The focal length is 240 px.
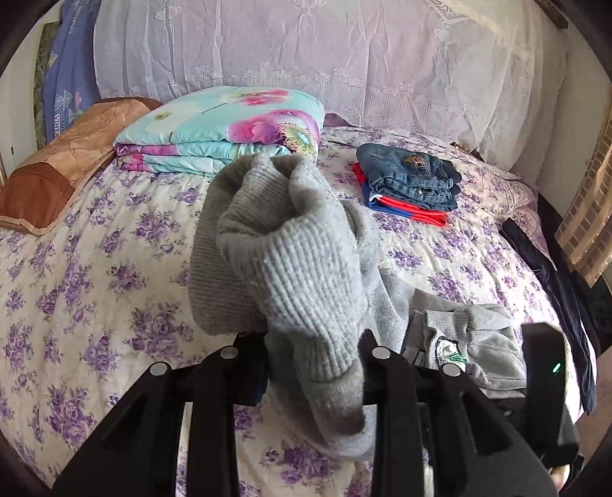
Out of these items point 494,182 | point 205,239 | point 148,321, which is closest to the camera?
point 205,239

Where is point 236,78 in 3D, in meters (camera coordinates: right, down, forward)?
(-0.216, -0.553, 0.586)

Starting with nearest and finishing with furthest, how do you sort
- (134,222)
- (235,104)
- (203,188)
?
(134,222)
(203,188)
(235,104)

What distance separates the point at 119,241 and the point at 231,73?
638 mm

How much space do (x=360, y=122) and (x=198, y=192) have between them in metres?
0.598

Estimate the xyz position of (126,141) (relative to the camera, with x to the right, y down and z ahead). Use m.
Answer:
(-0.379, -0.235, 0.354)

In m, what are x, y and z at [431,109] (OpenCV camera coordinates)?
(0.417, -0.463, 0.587)

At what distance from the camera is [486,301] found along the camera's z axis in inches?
12.90

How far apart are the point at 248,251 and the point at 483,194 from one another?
851mm

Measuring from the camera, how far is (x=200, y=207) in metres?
0.341

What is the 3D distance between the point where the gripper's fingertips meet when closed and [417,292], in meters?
0.216

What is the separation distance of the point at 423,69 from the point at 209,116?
0.656 meters

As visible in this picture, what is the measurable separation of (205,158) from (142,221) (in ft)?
0.562

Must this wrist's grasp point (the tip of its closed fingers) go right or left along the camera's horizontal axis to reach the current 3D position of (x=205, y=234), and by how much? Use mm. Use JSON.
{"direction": "left", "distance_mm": 45}

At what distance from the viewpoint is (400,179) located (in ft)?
1.392

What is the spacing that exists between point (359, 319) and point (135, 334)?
0.234 meters

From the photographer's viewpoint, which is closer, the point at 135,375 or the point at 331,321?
the point at 331,321

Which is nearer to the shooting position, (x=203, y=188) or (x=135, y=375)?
(x=135, y=375)

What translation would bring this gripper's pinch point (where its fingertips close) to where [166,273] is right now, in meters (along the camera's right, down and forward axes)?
(-0.167, -0.007, 0.120)

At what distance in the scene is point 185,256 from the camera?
0.900 feet

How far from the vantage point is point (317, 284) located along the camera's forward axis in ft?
0.227

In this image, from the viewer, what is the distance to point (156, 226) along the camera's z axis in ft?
0.962

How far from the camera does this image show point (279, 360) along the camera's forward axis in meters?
0.086

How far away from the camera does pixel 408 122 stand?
64.4 centimetres

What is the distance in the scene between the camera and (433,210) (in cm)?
47.7

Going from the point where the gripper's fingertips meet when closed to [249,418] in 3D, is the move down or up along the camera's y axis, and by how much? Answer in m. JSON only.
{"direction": "down", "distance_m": 0.108}

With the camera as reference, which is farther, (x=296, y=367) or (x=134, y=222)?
(x=134, y=222)
